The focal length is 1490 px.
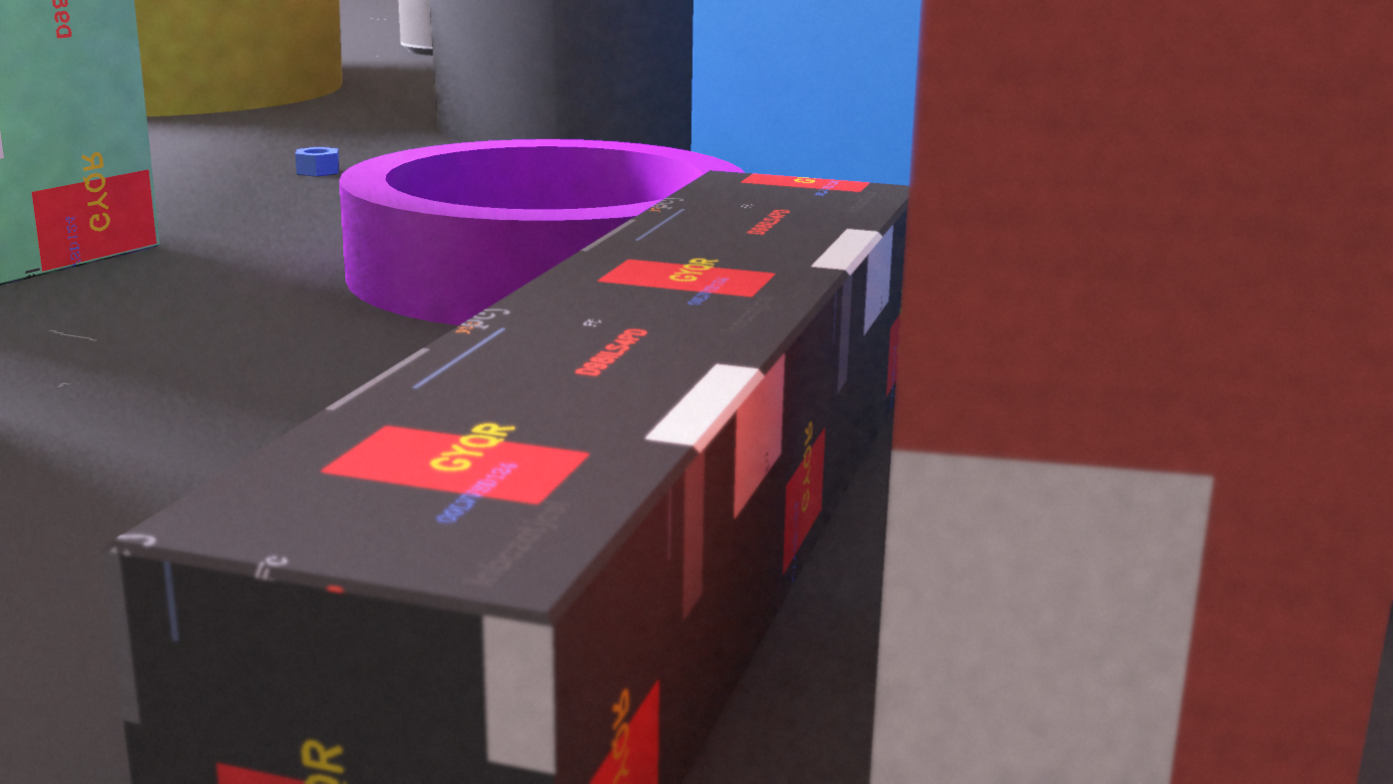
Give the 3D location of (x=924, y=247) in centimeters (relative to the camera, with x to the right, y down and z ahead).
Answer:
(1.5, -1.0, 9.8)

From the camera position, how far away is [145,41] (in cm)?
56.3

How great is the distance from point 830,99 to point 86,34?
178 mm

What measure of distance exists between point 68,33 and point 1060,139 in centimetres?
31.3

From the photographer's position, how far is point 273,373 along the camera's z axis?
0.291 m

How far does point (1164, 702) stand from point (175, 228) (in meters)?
0.350

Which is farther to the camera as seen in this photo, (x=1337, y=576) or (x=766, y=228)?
(x=766, y=228)

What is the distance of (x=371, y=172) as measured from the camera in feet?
1.172

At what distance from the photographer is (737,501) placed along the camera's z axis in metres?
0.172

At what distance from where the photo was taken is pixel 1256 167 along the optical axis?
9.3cm

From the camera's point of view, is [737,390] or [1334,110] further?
[737,390]

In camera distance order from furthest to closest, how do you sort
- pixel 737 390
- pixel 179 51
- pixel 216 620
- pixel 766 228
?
pixel 179 51 → pixel 766 228 → pixel 737 390 → pixel 216 620

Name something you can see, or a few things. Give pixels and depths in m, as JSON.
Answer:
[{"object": "nut", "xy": [317, 161], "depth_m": 0.469}, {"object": "box", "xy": [530, 515], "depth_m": 0.136}]

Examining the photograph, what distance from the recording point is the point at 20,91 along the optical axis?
341mm

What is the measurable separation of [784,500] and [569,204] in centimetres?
21.8

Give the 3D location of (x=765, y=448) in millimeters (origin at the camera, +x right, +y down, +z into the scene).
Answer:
(8, 7, 182)

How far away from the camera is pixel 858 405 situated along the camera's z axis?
0.791 feet

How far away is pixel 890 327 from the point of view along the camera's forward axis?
0.263 m
